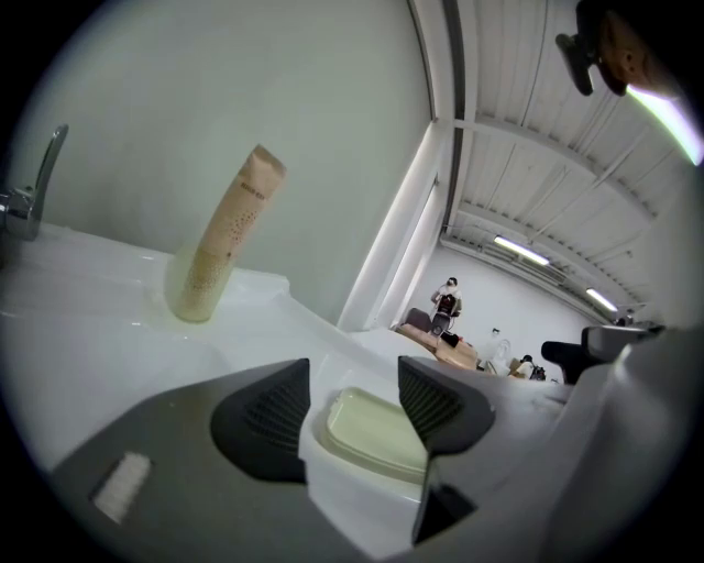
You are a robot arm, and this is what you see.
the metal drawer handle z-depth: metal drawer handle not found
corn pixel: not found
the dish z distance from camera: 13 cm
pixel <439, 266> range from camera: 381 cm
